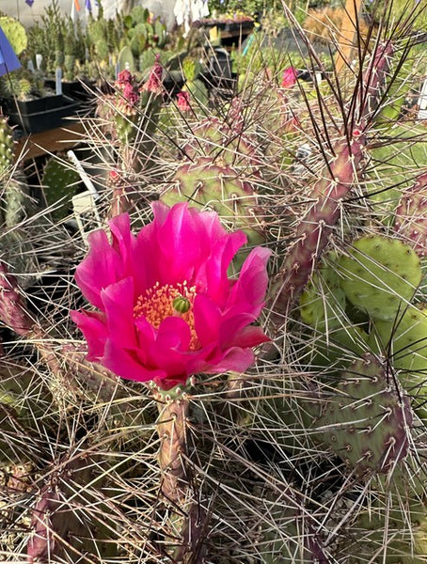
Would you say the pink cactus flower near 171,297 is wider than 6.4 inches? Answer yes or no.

no

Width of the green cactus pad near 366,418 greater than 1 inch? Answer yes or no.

yes

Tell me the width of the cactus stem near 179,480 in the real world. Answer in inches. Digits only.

0.5

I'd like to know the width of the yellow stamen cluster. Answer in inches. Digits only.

0.9

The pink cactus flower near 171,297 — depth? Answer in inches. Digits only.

14.9

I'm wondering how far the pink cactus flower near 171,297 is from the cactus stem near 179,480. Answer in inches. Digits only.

3.3

